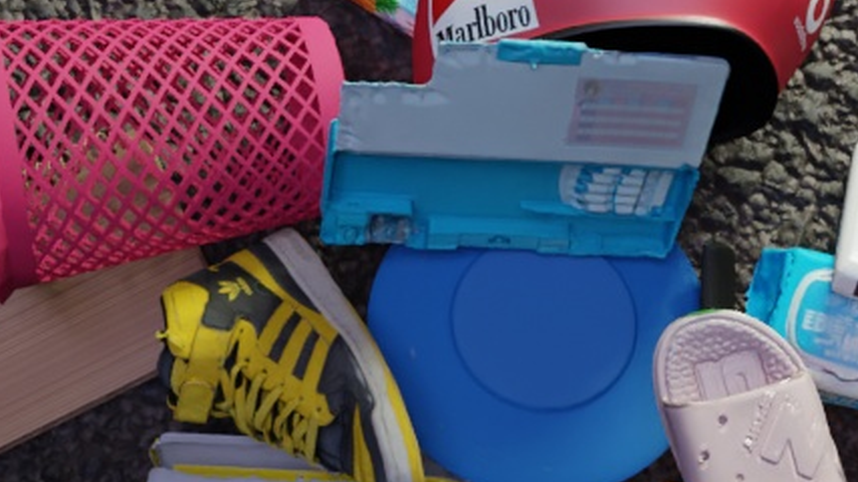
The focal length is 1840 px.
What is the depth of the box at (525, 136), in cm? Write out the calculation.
Opposite edges: (329, 131), (708, 146)
Physical size ≈ 22.9 cm
Size in the image = √((708 - 329)² + (146 - 131)²) = 379 px
Depth = focal length × physical size / size in the image = 1840 × 22.9 / 379 = 111.2 cm
